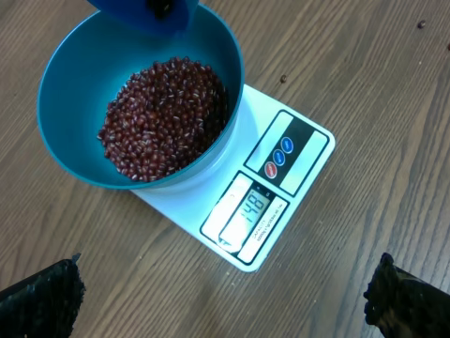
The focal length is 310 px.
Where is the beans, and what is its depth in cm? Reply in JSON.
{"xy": [163, 117], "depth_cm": 26.9}
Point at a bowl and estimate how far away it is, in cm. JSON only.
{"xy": [70, 103], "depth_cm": 26.8}
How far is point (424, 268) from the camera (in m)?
0.257
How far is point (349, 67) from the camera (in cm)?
32.0
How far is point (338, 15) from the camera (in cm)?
34.1
